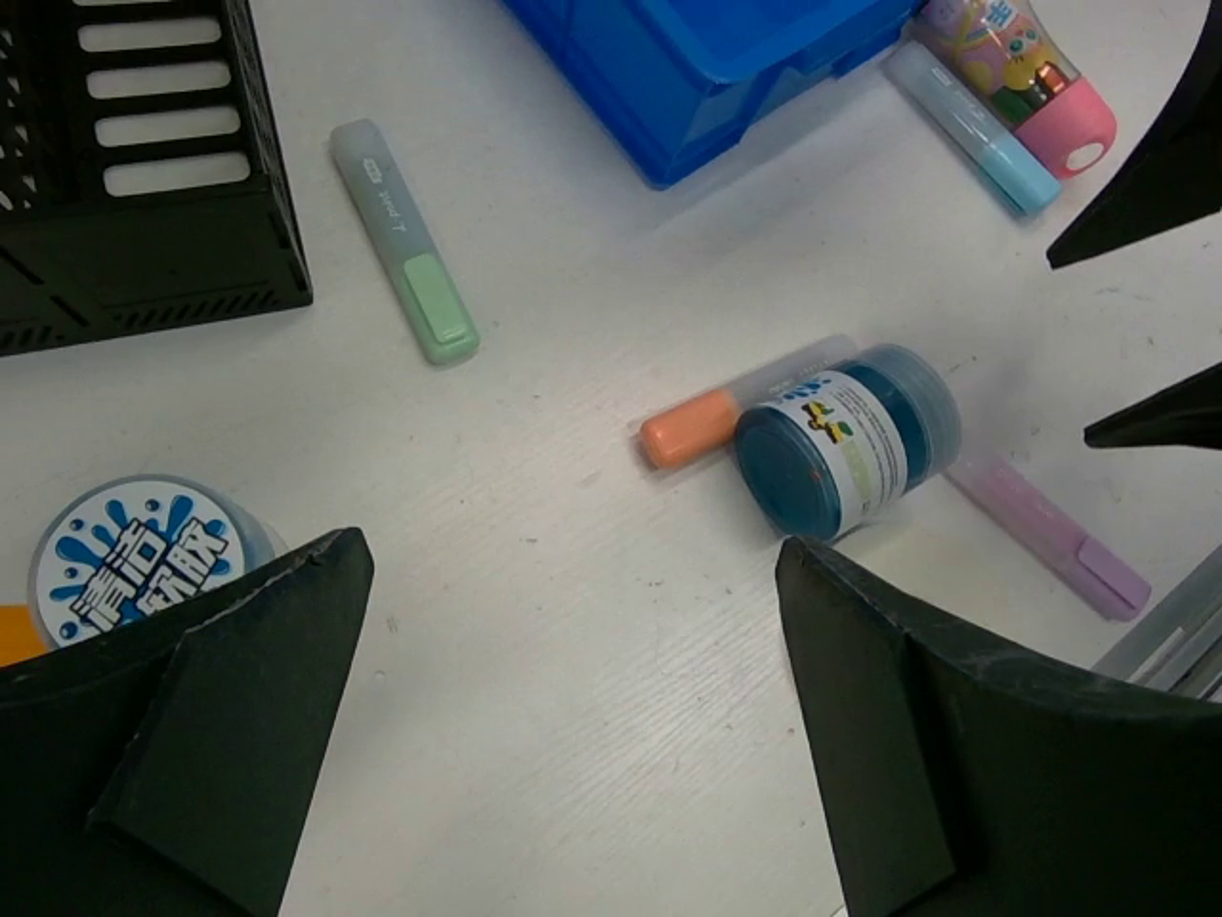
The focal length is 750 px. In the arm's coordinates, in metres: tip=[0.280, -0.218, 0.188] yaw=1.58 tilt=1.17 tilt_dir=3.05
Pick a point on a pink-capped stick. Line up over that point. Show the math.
Pink-capped stick: at (1032, 77)
Where the gripper would land: (495, 616)
Offset right in the picture ≈ 0.265 m
Offset up in the picture ≈ 0.279 m
Picture right, in the arm's axes = (cos(yaw), sin(yaw)) = (cos(1.58), sin(1.58)) = (-0.009, 1.000)
Picture up, in the arm's axes = (-sin(yaw), cos(yaw)) = (-1.000, -0.009)
Move = offset right * picture right + offset up * picture up = 0.265 * (-0.009, 1.000) + 0.279 * (-1.000, -0.009) = (-0.281, 0.262) m
Target = tip + move = (0.280, -0.218) + (-0.281, 0.262) = (-0.001, 0.044) m
Distance to move = sqrt((-0.281)^2 + 0.262^2) = 0.384 m
Lined up to begin with (within 0.02 m)? 0.384 >= 0.02, so no
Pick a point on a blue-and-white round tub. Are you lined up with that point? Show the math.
Blue-and-white round tub: at (134, 566)
Where the gripper would land: (495, 616)
Offset right in the picture ≈ -0.115 m
Offset up in the picture ≈ 0.007 m
Picture right, in the arm's axes = (cos(yaw), sin(yaw)) = (cos(1.58), sin(1.58)) = (-0.009, 1.000)
Picture up, in the arm's axes = (-sin(yaw), cos(yaw)) = (-1.000, -0.009)
Move = offset right * picture right + offset up * picture up = -0.115 * (-0.009, 1.000) + 0.007 * (-1.000, -0.009) = (-0.006, -0.115) m
Target = tip + move = (0.280, -0.218) + (-0.006, -0.115) = (0.274, -0.333) m
Distance to move = sqrt((-0.006)^2 + (-0.115)^2) = 0.115 m
Lined up (within 0.02 m)? 0.115 >= 0.02, so no
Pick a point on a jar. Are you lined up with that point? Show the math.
Jar: at (841, 446)
Where the gripper would land: (495, 616)
Offset right in the picture ≈ 0.125 m
Offset up in the picture ≈ 0.062 m
Picture right, in the arm's axes = (cos(yaw), sin(yaw)) = (cos(1.58), sin(1.58)) = (-0.009, 1.000)
Picture up, in the arm's axes = (-sin(yaw), cos(yaw)) = (-1.000, -0.009)
Move = offset right * picture right + offset up * picture up = 0.125 * (-0.009, 1.000) + 0.062 * (-1.000, -0.009) = (-0.063, 0.124) m
Target = tip + move = (0.280, -0.218) + (-0.063, 0.124) = (0.217, -0.094) m
Distance to move = sqrt((-0.063)^2 + 0.124^2) = 0.139 m
Lined up (within 0.02 m)? 0.139 >= 0.02, so no
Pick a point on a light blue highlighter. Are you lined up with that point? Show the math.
Light blue highlighter: at (965, 125)
Where the gripper would land: (495, 616)
Offset right in the picture ≈ 0.241 m
Offset up in the picture ≈ 0.265 m
Picture right, in the arm's axes = (cos(yaw), sin(yaw)) = (cos(1.58), sin(1.58)) = (-0.009, 1.000)
Picture up, in the arm's axes = (-sin(yaw), cos(yaw)) = (-1.000, -0.009)
Move = offset right * picture right + offset up * picture up = 0.241 * (-0.009, 1.000) + 0.265 * (-1.000, -0.009) = (-0.267, 0.239) m
Target = tip + move = (0.280, -0.218) + (-0.267, 0.239) = (0.013, 0.021) m
Distance to move = sqrt((-0.267)^2 + 0.239^2) = 0.358 m
Lined up (within 0.02 m)? 0.358 >= 0.02, so no
